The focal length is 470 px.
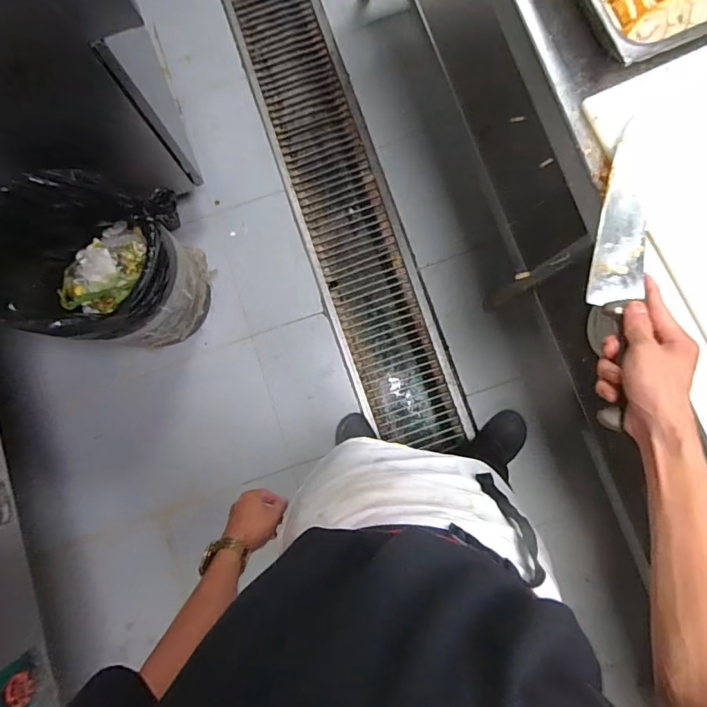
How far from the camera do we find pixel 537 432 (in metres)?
1.346

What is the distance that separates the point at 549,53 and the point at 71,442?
1.558 m

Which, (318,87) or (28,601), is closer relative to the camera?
(28,601)

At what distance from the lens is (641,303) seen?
0.495 metres

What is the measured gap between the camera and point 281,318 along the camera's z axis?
1.506 metres

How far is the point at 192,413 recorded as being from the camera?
5.055 feet

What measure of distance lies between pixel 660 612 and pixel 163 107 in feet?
5.251

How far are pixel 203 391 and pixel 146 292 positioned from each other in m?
0.585

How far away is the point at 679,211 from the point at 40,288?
51.69 inches

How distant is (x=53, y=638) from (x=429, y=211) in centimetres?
163.5

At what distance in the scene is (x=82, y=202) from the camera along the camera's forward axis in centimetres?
117.5

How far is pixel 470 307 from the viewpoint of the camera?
1470 millimetres

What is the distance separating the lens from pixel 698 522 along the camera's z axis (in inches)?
15.41

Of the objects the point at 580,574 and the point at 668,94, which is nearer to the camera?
the point at 668,94

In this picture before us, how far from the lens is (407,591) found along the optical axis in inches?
11.46

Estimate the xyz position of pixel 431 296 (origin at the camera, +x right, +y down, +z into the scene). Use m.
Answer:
(0.245, -0.182, 1.478)

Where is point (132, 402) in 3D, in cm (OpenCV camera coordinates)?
(-70.7, 15.3, 151.9)

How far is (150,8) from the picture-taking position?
1.691m

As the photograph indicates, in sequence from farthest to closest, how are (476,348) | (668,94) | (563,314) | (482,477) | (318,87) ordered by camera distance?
(318,87), (476,348), (563,314), (482,477), (668,94)

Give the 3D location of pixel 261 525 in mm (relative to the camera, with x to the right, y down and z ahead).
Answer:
(-131, 242, 679)

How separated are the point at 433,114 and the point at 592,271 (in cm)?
112.0

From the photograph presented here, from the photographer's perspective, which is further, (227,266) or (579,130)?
(227,266)

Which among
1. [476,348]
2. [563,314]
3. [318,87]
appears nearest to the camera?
[563,314]
